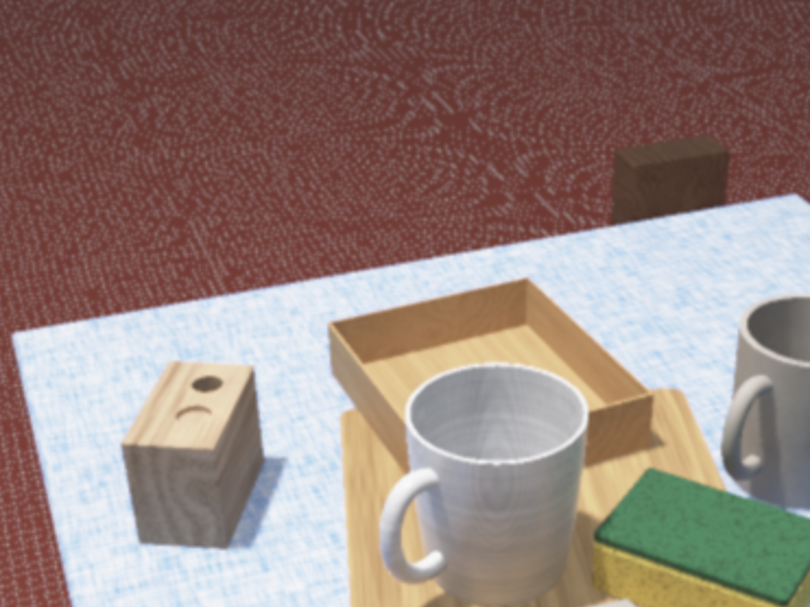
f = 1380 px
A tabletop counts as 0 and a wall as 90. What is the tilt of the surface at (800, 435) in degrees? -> 89 degrees
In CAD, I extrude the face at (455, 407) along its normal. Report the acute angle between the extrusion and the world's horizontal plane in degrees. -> 2 degrees
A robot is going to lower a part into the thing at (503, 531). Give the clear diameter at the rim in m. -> 0.081 m
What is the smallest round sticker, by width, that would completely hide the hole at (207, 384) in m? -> 0.016 m
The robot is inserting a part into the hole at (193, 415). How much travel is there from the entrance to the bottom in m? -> 0.004 m
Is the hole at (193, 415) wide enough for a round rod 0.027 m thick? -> no
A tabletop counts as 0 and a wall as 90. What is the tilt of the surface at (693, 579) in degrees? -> 87 degrees
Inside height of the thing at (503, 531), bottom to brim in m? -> 0.086 m
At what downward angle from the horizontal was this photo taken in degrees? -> 29 degrees
